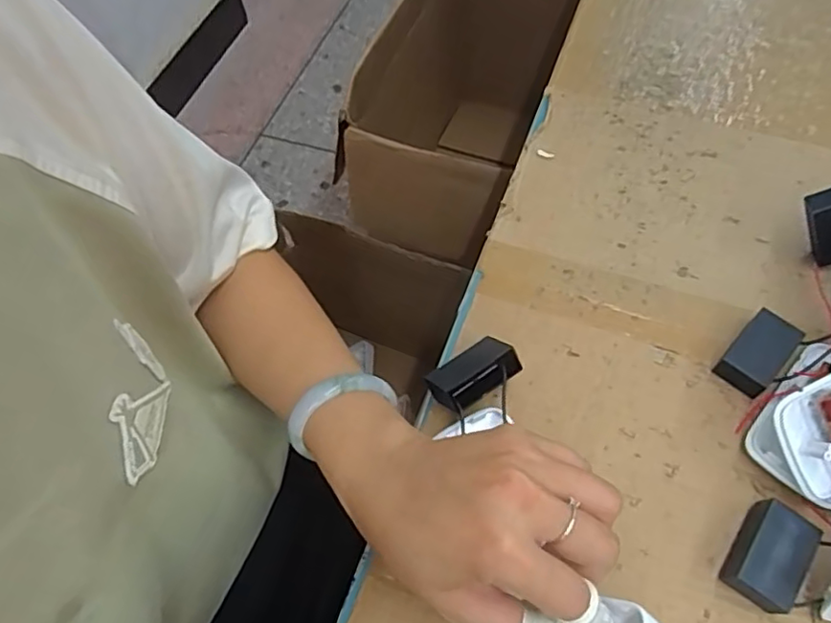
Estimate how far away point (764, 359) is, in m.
0.355
